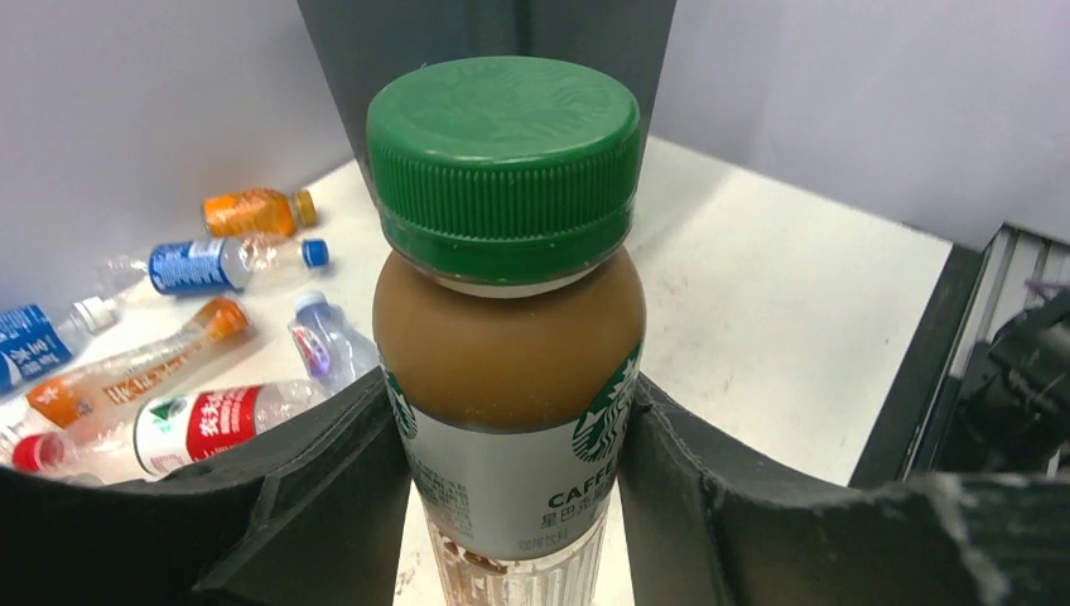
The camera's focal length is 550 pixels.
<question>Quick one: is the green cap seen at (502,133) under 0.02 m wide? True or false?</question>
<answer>false</answer>
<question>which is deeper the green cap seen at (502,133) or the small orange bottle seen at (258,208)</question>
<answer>the small orange bottle</answer>
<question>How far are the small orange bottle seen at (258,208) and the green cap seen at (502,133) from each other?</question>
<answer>around 63.0 cm</answer>
